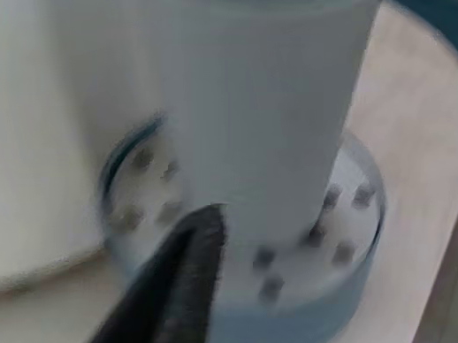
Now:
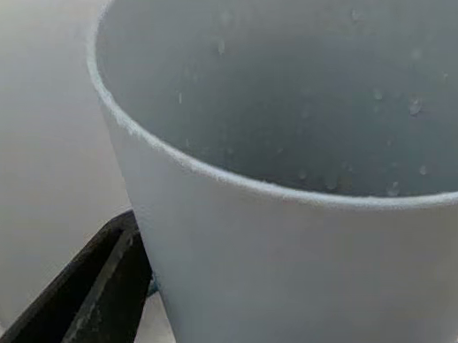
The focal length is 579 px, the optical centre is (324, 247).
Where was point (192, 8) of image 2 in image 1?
out of view
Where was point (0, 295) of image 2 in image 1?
[68, 91]
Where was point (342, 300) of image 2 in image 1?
[255, 50]
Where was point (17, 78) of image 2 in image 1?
out of view
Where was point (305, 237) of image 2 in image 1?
[234, 8]
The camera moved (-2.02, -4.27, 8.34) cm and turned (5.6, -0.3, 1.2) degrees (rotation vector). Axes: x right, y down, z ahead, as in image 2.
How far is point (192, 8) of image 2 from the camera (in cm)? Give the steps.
Match in image 1: out of view, so can't triangulate
Depth ~ 10.2 cm
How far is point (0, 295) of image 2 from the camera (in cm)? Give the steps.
Match in image 1: (68, 91)
Lens distortion: small
Corrected for the turn = (68, 91) rotated by (-5.6, 0.3, -1.2) degrees = (74, 156)
Shift in y = 156 - 295 = -139 px
Pixels from centre = 156 - 247 = -91 px
Depth = (focal length * move down - pixels from centre * move ahead) / shift = (579 * (-4.27) - (-91) * 8.34) / (-139) = (-2472.33 - (-758.94)) / (-139) = -1713.39 / (-139) = 12.3 cm
